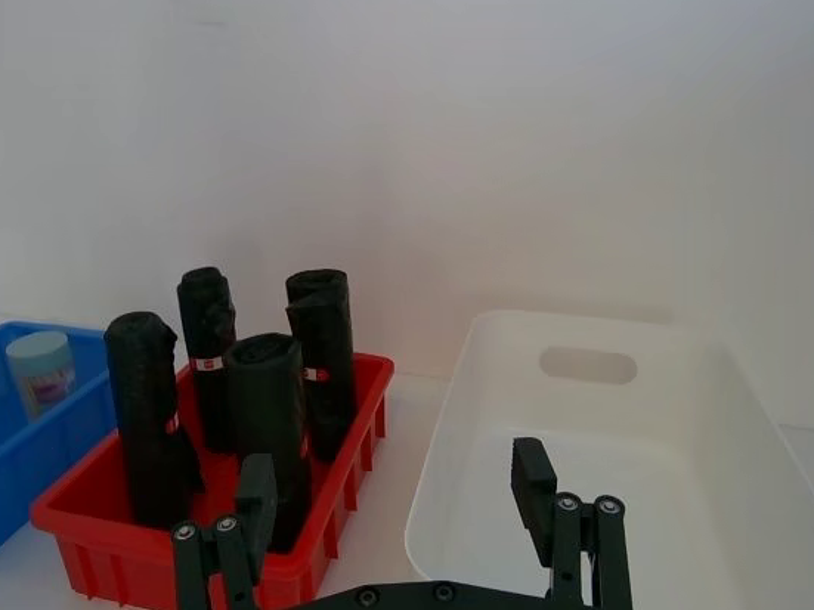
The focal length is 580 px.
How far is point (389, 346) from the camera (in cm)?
62.1
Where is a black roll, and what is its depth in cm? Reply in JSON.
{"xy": [164, 477], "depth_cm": 39.6}
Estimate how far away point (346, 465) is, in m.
0.386
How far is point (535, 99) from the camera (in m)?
0.487
